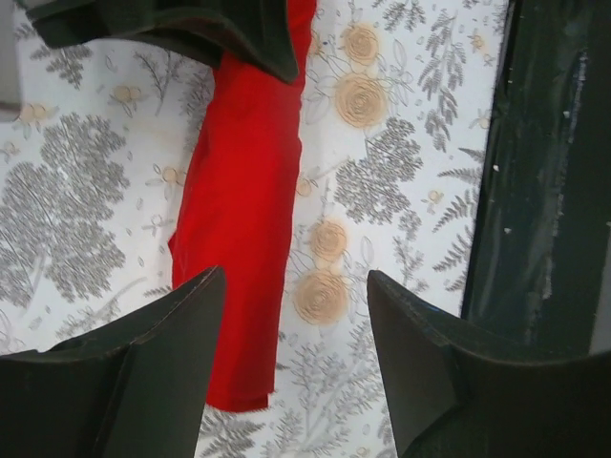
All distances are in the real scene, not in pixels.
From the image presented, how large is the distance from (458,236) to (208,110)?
0.679 ft

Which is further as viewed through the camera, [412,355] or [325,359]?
[325,359]

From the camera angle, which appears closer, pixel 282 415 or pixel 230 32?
pixel 230 32

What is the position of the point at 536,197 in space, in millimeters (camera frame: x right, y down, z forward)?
(195, -29, 303)

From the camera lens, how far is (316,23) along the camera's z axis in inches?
10.56

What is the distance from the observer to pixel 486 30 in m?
0.294

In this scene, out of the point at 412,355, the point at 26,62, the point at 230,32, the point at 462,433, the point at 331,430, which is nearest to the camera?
the point at 462,433

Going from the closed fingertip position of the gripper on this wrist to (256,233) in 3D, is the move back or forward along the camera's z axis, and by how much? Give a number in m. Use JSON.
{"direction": "forward", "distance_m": 0.046}

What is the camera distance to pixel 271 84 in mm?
198

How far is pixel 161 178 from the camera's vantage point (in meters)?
0.250

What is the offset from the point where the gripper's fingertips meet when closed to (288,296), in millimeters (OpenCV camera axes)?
(-5, 27, 117)

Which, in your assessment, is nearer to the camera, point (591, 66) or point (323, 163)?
point (323, 163)

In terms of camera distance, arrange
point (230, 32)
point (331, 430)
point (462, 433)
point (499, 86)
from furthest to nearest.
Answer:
point (499, 86), point (331, 430), point (230, 32), point (462, 433)

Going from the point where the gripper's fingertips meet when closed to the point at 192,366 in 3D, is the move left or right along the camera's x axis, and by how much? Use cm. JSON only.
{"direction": "left", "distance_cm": 3.0}

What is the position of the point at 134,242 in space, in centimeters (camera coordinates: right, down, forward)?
(-10.9, 0.7, 24.8)

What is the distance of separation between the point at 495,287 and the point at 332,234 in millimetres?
141

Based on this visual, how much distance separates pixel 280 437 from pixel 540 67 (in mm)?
355

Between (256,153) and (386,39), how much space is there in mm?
158

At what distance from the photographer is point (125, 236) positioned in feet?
0.809

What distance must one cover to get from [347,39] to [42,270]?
262mm

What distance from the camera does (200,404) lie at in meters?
0.119

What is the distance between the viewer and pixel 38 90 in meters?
0.236

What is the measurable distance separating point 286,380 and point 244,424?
42 mm

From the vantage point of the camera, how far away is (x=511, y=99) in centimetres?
29.9

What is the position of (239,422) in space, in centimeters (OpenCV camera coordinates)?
(-4.1, 13.3, 26.2)

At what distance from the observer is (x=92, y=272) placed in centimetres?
24.3

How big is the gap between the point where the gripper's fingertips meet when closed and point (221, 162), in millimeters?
80
